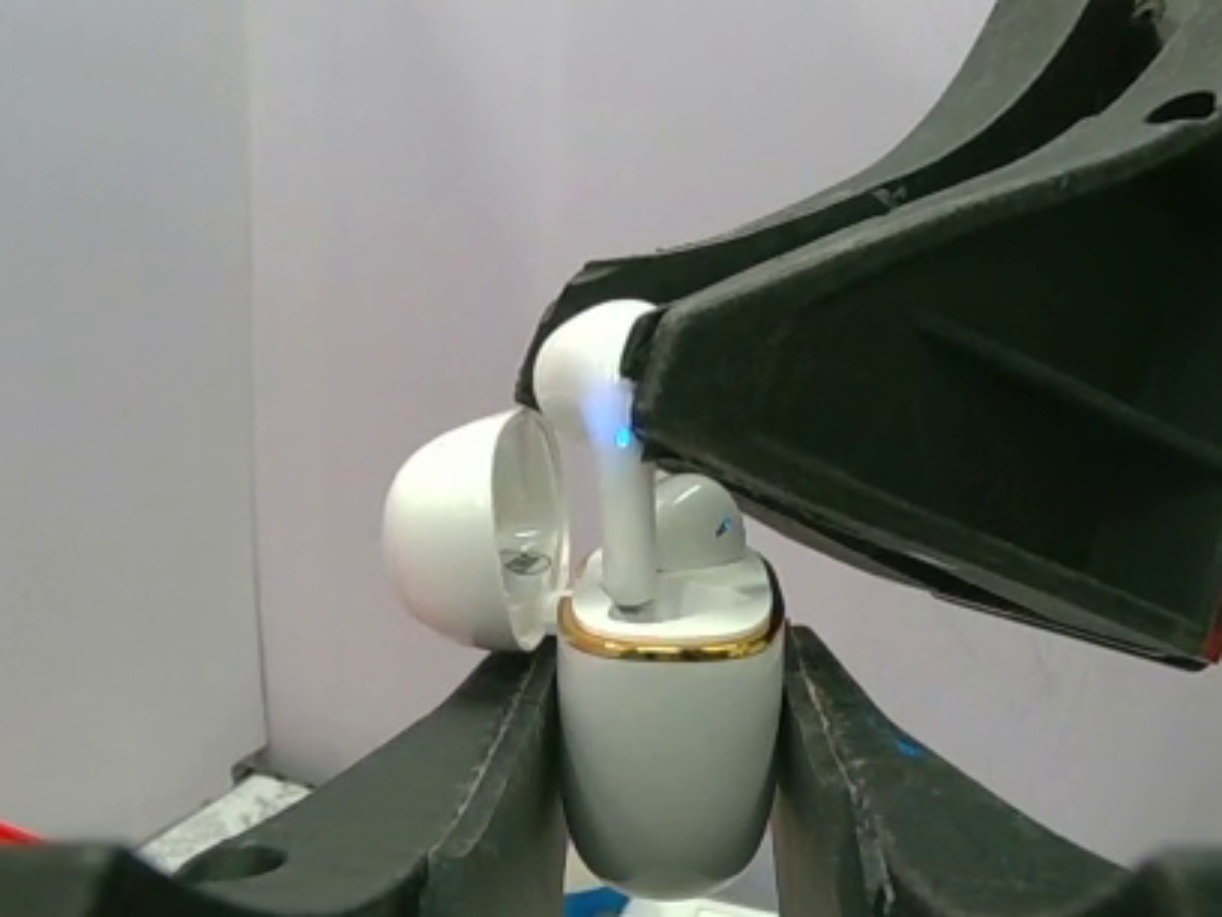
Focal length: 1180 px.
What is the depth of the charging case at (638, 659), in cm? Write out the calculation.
Real size ~ 5.0 cm
Edge pixels: (474, 423), (759, 834)
Size in the image = sqrt((759 - 474)**2 + (834 - 423)**2) = 500 px
Depth = focal length * real size / size in the image = 1180 * 5.0 / 500 = 11.8 cm
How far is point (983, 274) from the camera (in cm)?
13.2
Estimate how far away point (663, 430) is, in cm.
11.2
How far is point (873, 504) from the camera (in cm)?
12.5
